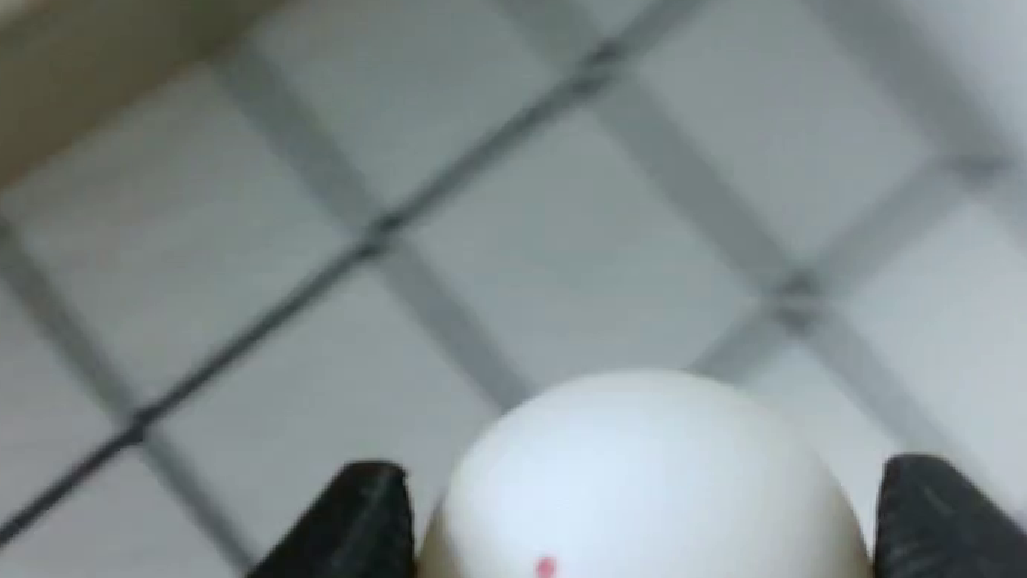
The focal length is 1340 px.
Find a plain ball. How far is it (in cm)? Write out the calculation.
Pixel: (645, 565)
Opposite edges: (423, 546), (865, 546)
Apparent size = 865 − 423 = 442 px
True size ≈ 3.6 cm
Distance = focal length × true size ÷ apparent size = 1340 × 3.6 ÷ 442 = 10.9 cm
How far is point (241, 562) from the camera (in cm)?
17.3
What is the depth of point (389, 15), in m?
0.190
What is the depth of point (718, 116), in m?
0.192
